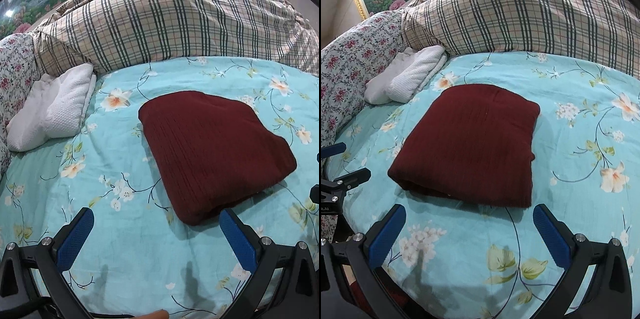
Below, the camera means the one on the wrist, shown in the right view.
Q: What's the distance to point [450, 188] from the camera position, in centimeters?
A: approx. 19.0 centimeters
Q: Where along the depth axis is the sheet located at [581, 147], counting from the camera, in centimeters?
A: approx. 24.0 centimeters
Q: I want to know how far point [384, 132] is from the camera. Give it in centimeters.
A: approx. 38.1 centimeters
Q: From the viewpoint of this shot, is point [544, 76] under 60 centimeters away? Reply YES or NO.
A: YES
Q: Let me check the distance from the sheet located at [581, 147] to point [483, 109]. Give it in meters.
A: approx. 0.196 meters
